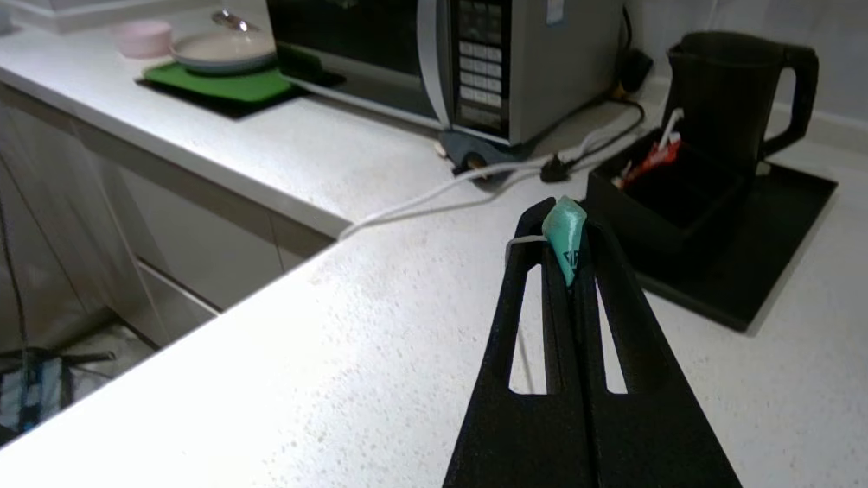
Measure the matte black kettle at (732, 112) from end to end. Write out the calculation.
Physical span ≈ 15.2 cm
Edge pixels: (722, 163), (749, 36)
Span in the image = √((749 − 722)² + (163 − 36)²) = 130 px
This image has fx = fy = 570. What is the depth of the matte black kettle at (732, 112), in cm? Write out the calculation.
Depth = focal length × physical span ÷ span in the image = 570 × 15.2 ÷ 130 = 66.6 cm
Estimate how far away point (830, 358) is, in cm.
51.4
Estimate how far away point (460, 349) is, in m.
0.508
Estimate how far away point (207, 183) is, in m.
0.883
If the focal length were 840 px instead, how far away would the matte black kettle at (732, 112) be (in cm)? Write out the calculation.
Depth = focal length × physical span ÷ span in the image = 840 × 15.2 ÷ 130 = 98.2 cm
